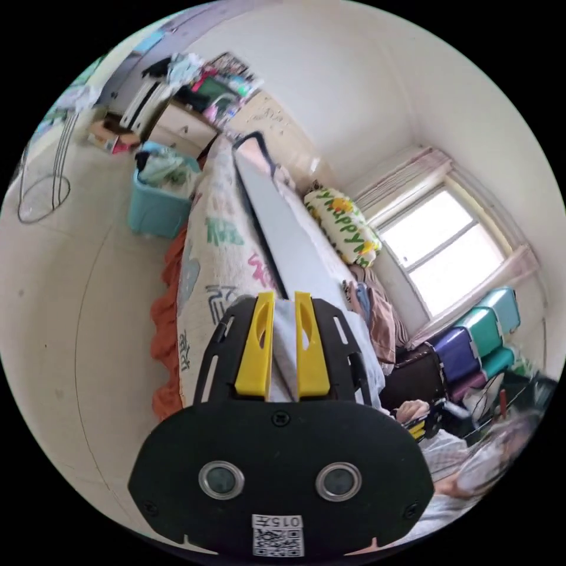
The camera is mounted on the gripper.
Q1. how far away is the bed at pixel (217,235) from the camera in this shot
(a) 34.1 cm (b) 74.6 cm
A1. a

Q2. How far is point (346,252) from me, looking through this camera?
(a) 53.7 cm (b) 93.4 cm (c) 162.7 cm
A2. c

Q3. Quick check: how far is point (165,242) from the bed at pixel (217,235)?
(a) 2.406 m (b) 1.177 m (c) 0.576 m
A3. c

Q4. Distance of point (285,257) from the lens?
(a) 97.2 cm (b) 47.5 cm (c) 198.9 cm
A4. b

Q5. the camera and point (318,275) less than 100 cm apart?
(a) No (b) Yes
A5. b

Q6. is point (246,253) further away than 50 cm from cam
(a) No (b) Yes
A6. a

